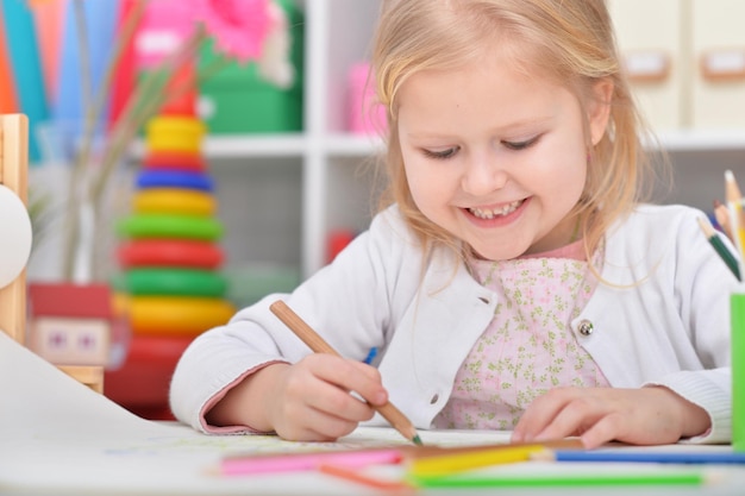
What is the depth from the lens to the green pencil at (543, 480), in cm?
86.5
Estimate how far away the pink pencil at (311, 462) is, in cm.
90.9
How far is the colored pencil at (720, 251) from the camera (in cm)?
104.9
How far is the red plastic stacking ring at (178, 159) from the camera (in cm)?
217.6
